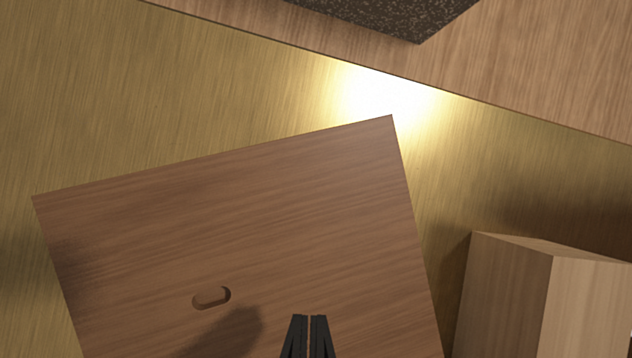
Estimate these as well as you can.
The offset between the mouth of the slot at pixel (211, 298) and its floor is 0.7 cm.
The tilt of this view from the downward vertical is 11°.
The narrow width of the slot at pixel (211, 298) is 1.0 cm.
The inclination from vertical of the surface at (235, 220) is 90°.
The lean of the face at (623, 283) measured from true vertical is 90°.
